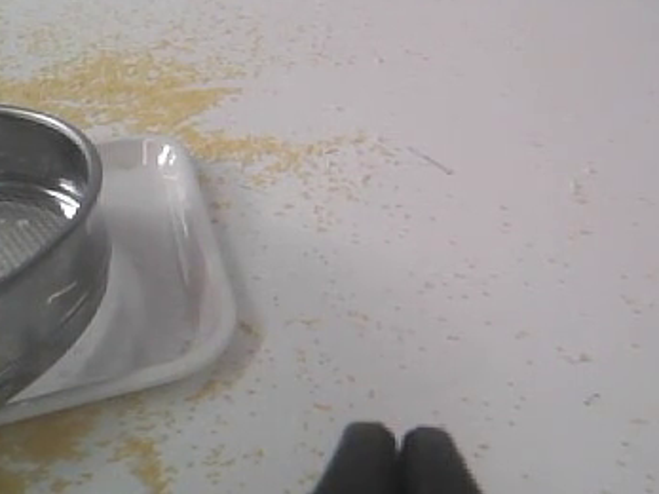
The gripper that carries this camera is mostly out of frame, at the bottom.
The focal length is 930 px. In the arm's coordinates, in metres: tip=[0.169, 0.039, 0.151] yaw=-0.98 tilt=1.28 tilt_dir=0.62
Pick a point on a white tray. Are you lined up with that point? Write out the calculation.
White tray: at (162, 323)
Going straight down, the gripper lands: below the image
Offset right in the image ≈ -0.111 m
Offset up in the image ≈ 0.217 m
Image right, in the arm's axes = (cos(yaw), sin(yaw)) = (cos(-0.98), sin(-0.98)) = (0.557, -0.830)
Image up, in the arm's axes = (-sin(yaw), cos(yaw)) = (0.830, 0.557)
Move = offset right × image right + offset up × image up = -0.111 × (0.557, -0.830) + 0.217 × (0.830, 0.557) = (0.118, 0.213) m
Target = tip + move = (0.169, 0.039) + (0.118, 0.213) = (0.287, 0.252) m
Distance to move = √(0.118² + 0.213²) = 0.244 m
Lined up (within 0.02 m)? 0.244 ≥ 0.02, so no
